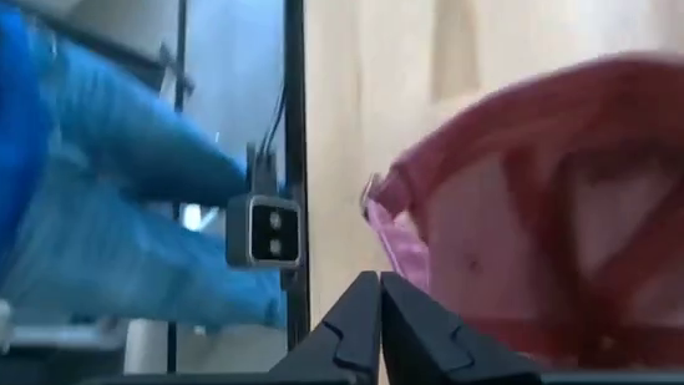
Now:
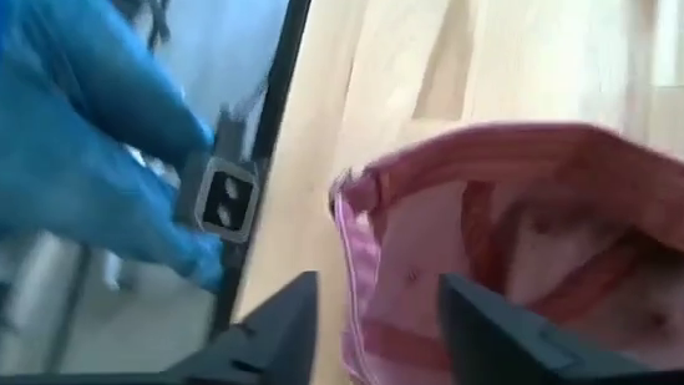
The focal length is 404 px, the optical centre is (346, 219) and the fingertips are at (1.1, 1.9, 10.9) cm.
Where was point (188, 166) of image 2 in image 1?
[230, 210]
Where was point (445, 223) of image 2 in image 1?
[492, 200]
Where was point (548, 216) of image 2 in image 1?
[606, 164]
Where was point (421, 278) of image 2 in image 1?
[482, 265]
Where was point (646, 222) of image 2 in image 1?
out of view
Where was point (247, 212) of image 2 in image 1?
[299, 237]
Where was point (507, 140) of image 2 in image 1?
[531, 98]
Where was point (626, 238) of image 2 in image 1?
out of view
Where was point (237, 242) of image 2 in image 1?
[295, 268]
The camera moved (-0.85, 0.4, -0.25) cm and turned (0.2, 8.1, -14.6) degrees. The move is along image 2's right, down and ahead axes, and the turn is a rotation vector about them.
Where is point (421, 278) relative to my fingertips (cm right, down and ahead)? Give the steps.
Match in image 1: (482, 265)
Lens distortion: small
Corrected for the turn = (482, 265) rotated by (-0.2, -8.1, 14.6) degrees = (406, 289)
Parallax in x = 406 - 421 = -15 px
Pixels from centre = 406 - 346 = 60 px
Depth = (focal length · move right - pixels from centre · move ahead) / parallax = (404 · (-0.85) - 60 · (-0.25)) / (-15) = (-343.4 - (-15)) / (-15) = -328.4 / (-15) = 21.9 cm
Right of the camera = (x - centre x) · depth / focal length = (421 - 346) · 21.9 / 404 = 4.1 cm
Down from the camera = (y - centre y) · depth / focal length = (278 - 219) · 21.9 / 404 = 3.2 cm
From the fingertips = (right, down, depth) - fingertips = (4.1, 3.2, 21.9) - (1.1, 1.9, 10.9) = (3.0, 1.3, 11.0) cm
Between the fingers? no
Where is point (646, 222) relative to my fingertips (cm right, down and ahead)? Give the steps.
Match in image 1: out of view, so can't triangulate
Depth by eye ≈ 17.1 cm
Right of the camera = (x - centre x) · depth / focal length = (646 - 346) · 17.1 / 404 = 12.7 cm
Down from the camera = (y - centre y) · depth / focal length = (222 - 219) · 17.1 / 404 = 0.1 cm
From the fingertips = (right, down, depth) - fingertips = (12.7, 0.1, 17.1) - (1.1, 1.9, 10.9) = (11.6, -1.8, 6.2) cm
Between the fingers? no
